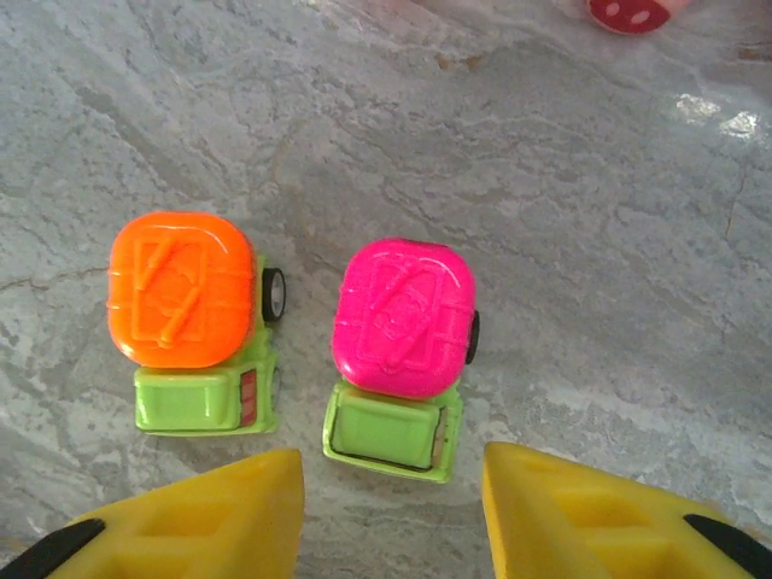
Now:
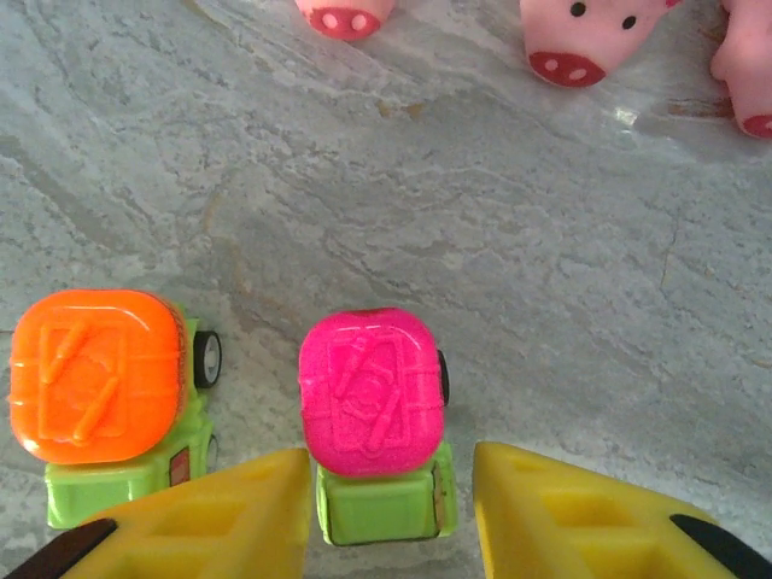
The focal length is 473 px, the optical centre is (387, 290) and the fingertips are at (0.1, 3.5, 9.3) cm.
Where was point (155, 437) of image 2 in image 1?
[229, 347]
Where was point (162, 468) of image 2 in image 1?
[234, 381]
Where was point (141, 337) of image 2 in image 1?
[219, 253]
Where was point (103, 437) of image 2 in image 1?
[186, 341]
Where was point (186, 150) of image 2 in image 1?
[257, 103]
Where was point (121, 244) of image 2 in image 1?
[197, 190]
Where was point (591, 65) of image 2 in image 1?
[655, 6]
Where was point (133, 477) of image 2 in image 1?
[209, 384]
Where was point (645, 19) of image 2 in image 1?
out of view
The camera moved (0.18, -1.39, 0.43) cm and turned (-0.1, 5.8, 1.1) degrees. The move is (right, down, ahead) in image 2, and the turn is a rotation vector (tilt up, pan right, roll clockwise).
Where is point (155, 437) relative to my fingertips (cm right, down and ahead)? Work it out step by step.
Match in image 1: (229, 347)
Lens distortion: small
With the camera's turn undone = (229, 347) rotated by (0.1, -5.8, -1.1) degrees = (175, 352)
Shift in y = 352 - 437 = -85 px
Pixels from centre = 352 - 290 = 62 px
Depth = (focal length × move down - pixels from centre × move ahead) / shift = (473 × (-1.39) - 62 × 0.43) / (-85) = (-657.47 - 26.66) / (-85) = -684.13 / (-85) = 8.0 cm
Right of the camera = (x - centre x) × depth / focal length = (155 - 387) × 8.0 / 473 = -3.9 cm
Down from the camera = (y - centre y) × depth / focal length = (437 - 290) × 8.0 / 473 = 2.5 cm
Offset = (right, down, depth) - fingertips = (-3.9, 2.5, 8.0) - (0.1, 3.5, 9.3) = (-4.0, -1.0, -1.3) cm
If I closed now, would that point be between the fingertips? maybe
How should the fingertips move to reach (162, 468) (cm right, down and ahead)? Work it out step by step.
Match in image 1: (234, 381)
Lens distortion: small
With the camera's turn undone = (234, 381) rotated by (0.1, -5.8, -1.1) degrees = (181, 387)
Shift in y = 387 - 468 = -81 px
Pixels from centre = 387 - 290 = 97 px
Depth = (focal length × move down - pixels from centre × move ahead) / shift = (473 × (-1.39) - 97 × 0.43) / (-81) = (-657.47 - 41.71) / (-81) = -699.18 / (-81) = 8.6 cm
Right of the camera = (x - centre x) × depth / focal length = (162 - 387) × 8.6 / 473 = -4.1 cm
Down from the camera = (y - centre y) × depth / focal length = (468 - 290) × 8.6 / 473 = 3.2 cm
Offset = (right, down, depth) - fingertips = (-4.1, 3.2, 8.6) - (0.1, 3.5, 9.3) = (-4.2, -0.3, -0.7) cm
If I closed now, would that point be between the fingertips? maybe
